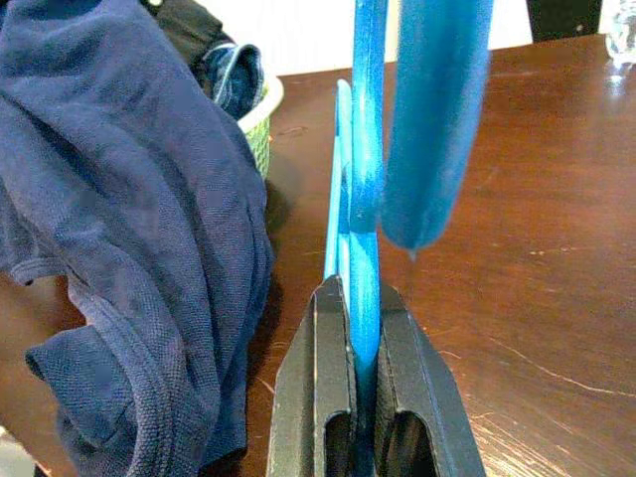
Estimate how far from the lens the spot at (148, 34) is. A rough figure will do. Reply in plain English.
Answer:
About 0.22 m from the camera.
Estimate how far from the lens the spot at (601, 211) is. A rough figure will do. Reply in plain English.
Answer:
About 0.24 m from the camera.
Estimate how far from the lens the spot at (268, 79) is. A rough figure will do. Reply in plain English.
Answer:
About 0.33 m from the camera.
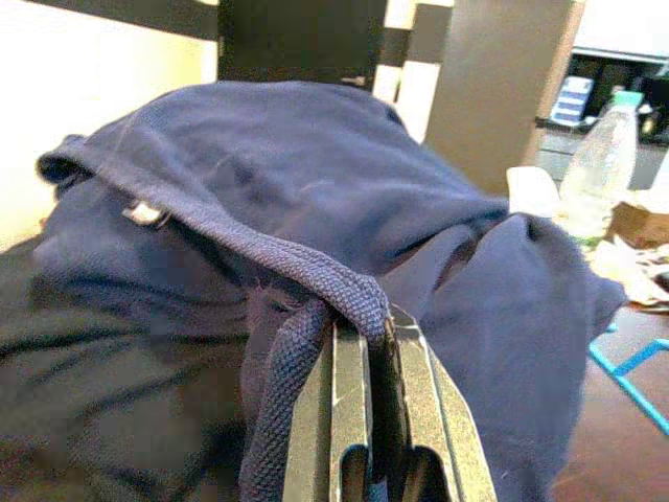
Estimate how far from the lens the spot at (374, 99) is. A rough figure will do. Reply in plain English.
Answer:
About 0.27 m from the camera.
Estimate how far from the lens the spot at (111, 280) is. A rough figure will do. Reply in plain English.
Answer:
About 0.16 m from the camera.
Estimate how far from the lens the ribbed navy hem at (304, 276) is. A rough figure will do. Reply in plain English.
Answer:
About 0.09 m from the camera.
